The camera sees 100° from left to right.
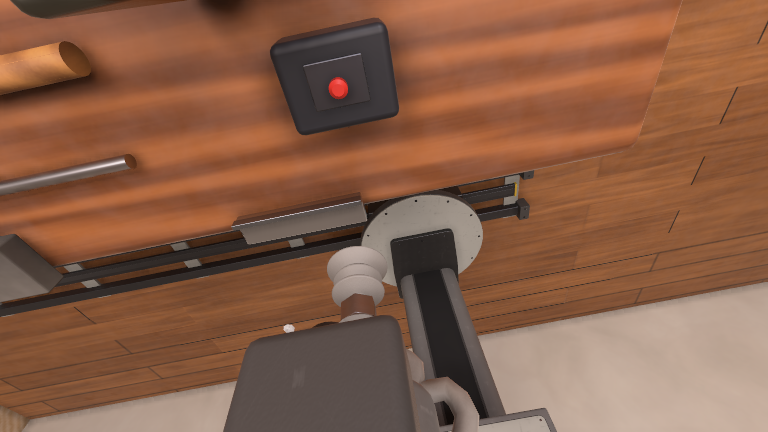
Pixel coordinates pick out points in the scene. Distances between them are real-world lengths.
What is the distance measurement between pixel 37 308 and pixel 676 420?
114.85 inches

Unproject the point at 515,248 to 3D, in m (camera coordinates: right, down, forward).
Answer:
(0.630, 0.156, 1.542)

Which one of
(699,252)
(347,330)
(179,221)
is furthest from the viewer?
(699,252)

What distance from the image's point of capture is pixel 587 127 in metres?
0.381

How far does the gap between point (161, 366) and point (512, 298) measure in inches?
79.53

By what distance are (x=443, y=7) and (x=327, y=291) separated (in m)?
1.458

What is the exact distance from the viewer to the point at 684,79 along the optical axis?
1.125m

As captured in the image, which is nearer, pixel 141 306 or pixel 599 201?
pixel 599 201

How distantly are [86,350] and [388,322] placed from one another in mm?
2360

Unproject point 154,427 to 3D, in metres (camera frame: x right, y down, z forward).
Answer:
(-1.330, 1.225, 1.865)

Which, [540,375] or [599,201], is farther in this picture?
[540,375]

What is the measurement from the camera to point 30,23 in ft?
0.898

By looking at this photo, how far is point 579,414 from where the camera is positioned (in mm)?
1553

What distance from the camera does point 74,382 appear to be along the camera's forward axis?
1851 millimetres

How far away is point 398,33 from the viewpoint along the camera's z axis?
11.97 inches

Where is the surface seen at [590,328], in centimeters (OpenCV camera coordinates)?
(120.1, 65.5, 187.3)

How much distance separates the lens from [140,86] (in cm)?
31.0

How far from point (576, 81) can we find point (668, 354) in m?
2.056

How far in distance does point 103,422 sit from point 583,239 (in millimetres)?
2912

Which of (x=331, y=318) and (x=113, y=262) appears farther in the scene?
(x=331, y=318)

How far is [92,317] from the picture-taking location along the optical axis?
5.083 ft

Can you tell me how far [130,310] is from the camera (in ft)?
5.071

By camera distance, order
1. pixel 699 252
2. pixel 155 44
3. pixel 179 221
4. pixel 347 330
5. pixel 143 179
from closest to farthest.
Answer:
pixel 347 330 < pixel 155 44 < pixel 143 179 < pixel 179 221 < pixel 699 252
